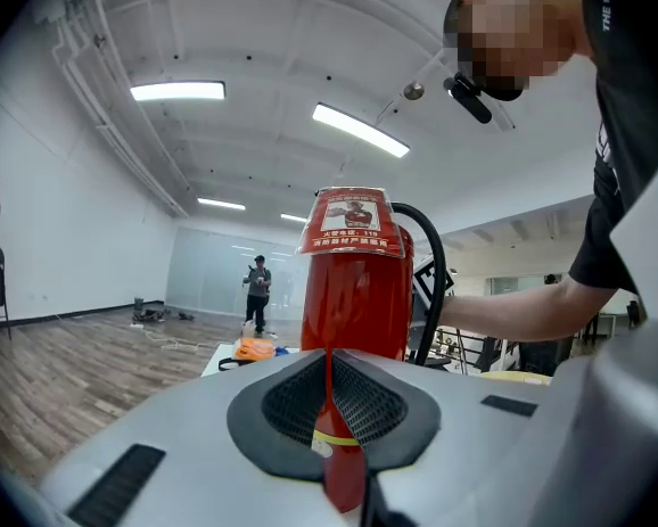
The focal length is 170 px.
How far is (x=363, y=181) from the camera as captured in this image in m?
3.917

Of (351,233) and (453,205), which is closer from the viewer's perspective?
(351,233)

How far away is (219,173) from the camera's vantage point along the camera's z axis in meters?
3.895

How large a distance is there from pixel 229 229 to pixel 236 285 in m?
1.773

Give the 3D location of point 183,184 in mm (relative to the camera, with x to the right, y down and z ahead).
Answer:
(-4115, -2250, 3788)

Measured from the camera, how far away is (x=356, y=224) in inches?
6.77

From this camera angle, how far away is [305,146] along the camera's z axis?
3.064 meters

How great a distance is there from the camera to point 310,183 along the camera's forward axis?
4311 millimetres

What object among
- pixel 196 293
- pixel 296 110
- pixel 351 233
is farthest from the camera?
pixel 196 293

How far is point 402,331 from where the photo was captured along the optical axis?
0.167 metres

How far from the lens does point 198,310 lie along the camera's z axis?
4.269 meters

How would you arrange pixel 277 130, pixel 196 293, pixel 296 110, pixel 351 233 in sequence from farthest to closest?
pixel 196 293 → pixel 277 130 → pixel 296 110 → pixel 351 233

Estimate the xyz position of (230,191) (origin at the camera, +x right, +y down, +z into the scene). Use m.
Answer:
(-2.988, -2.192, 4.607)

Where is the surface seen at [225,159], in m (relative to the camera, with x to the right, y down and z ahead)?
(-2.457, -2.489, 3.401)

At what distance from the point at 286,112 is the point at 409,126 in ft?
6.616

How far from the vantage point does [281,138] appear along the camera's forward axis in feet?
9.429

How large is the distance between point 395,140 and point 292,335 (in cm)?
397.2

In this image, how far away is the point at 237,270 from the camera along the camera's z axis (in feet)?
15.964

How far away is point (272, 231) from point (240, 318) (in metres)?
2.857

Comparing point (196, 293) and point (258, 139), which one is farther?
point (196, 293)

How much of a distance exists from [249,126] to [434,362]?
424.5cm

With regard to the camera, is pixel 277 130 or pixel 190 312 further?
pixel 190 312

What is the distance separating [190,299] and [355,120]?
226.42 inches
